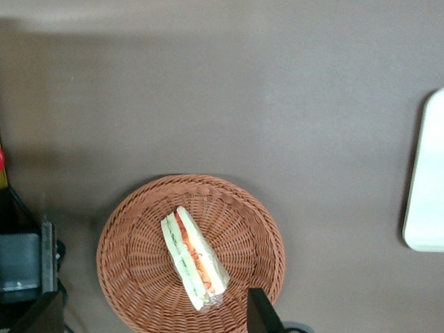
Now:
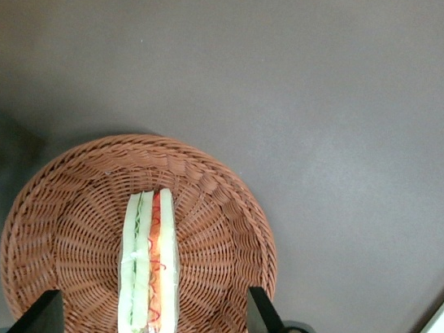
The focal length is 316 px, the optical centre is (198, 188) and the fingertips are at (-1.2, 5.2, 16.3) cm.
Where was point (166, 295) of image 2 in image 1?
[209, 270]
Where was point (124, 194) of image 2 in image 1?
[156, 222]
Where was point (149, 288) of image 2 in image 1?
[197, 271]
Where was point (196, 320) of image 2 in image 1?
[245, 277]
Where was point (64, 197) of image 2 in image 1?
[122, 243]
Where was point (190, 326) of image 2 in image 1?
[244, 283]
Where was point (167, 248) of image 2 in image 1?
[197, 243]
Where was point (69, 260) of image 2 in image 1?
[146, 279]
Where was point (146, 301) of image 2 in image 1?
[200, 279]
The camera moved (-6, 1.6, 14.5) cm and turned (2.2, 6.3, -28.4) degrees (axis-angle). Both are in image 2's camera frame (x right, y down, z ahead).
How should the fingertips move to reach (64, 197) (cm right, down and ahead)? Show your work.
In image 1: (122, 243)
Lens distortion: small
With the camera's turn undone = (122, 243) rotated by (-2.2, -6.3, 28.4) degrees = (64, 204)
Shift in y = 204 - 197 = 7 px, too small to triangulate
Depth ~ 35.1 cm
Right of the camera = (x - centre x) * depth / focal length = (64 - 198) * 35.1 / 316 = -14.9 cm
Down from the camera = (y - centre y) * depth / focal length = (197 - 188) * 35.1 / 316 = 1.0 cm
From the fingertips = (right, down, depth) - fingertips = (-14.9, 1.0, 35.1) - (-1.2, 5.2, 16.3) = (-13.7, -4.2, 18.8) cm
Would the fingertips close on that exact spot? no
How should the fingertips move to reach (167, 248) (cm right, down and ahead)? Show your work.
In image 1: (197, 243)
Lens distortion: small
With the camera's turn undone = (197, 243) rotated by (-2.2, -6.3, 28.4) degrees = (134, 240)
Shift in x = 134 - 167 = -33 px
Pixels from centre = 134 - 198 = -64 px
Depth = (focal length * move right - pixels from centre * move ahead) / shift = (316 * (-6) - (-64) * 14.5) / (-33) = (-1896 - (-928)) / (-33) = -968 / (-33) = 29.3 cm
Right of the camera = (x - centre x) * depth / focal length = (167 - 198) * 29.3 / 316 = -2.9 cm
Down from the camera = (y - centre y) * depth / focal length = (248 - 188) * 29.3 / 316 = 5.6 cm
From the fingertips = (right, down, depth) - fingertips = (-2.9, 5.6, 29.3) - (-1.2, 5.2, 16.3) = (-1.7, 0.4, 13.0) cm
Would the fingertips close on that exact spot? no
